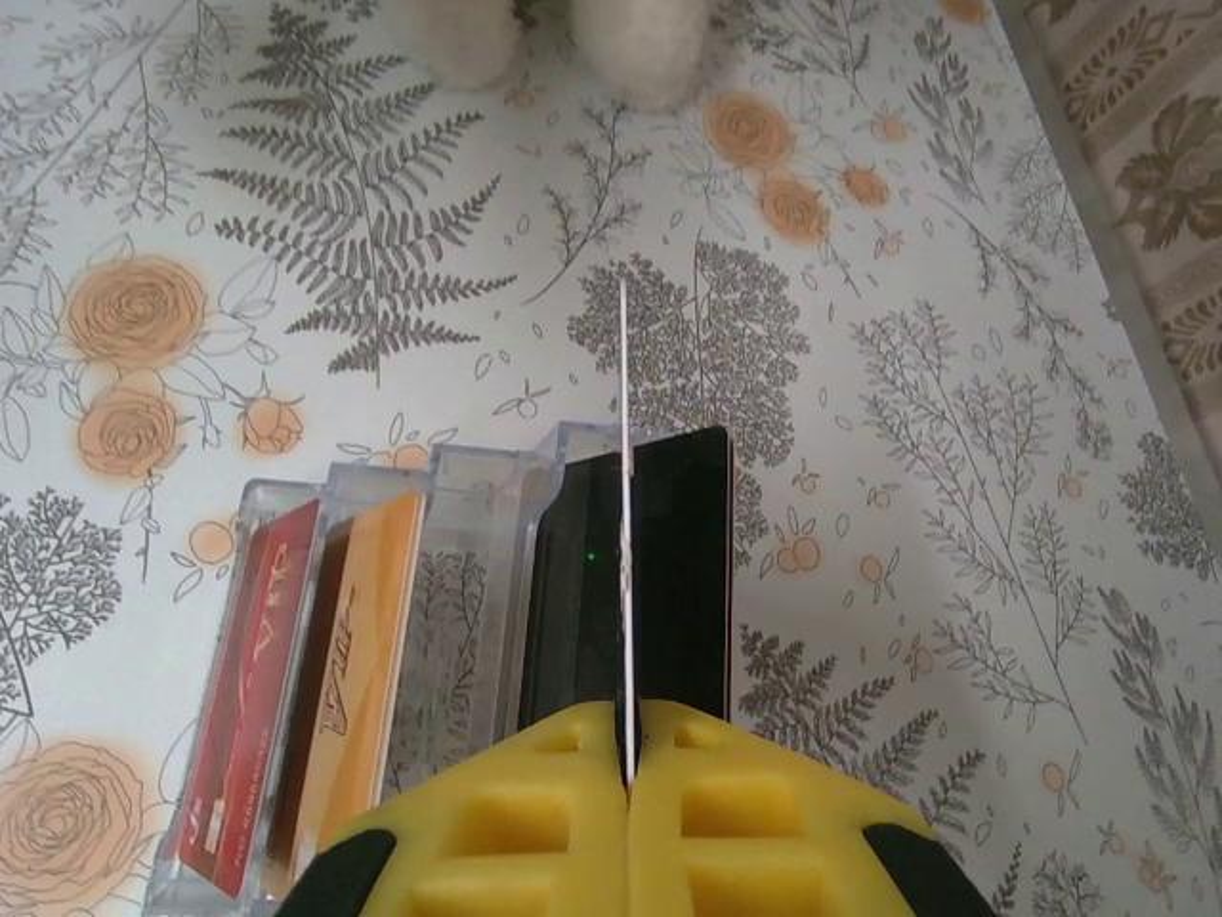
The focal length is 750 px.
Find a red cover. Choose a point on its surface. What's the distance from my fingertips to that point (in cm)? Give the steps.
Where the fingertips would meet: at (626, 742), depth ≈ 9.3 cm
Red cover: at (222, 797), depth ≈ 17.3 cm
Ahead = object depth − fingertip depth = 17.3 − 9.3 = 8.0 cm
Right of the fingertips ≈ -9.3 cm
Down from the fingertips ≈ 4.4 cm
Total distance = √(ahead² + right² + down²) = √(8.0² + (-9.3)² + 4.4²) = 13.0 cm
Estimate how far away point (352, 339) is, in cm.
24.5
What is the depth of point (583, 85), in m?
0.301
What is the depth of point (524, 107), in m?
0.291
